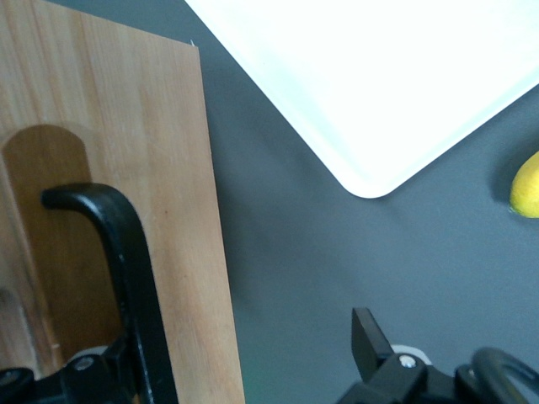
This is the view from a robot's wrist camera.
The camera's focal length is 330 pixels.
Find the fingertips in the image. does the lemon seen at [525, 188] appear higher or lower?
higher
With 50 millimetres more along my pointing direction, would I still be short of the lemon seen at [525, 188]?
yep
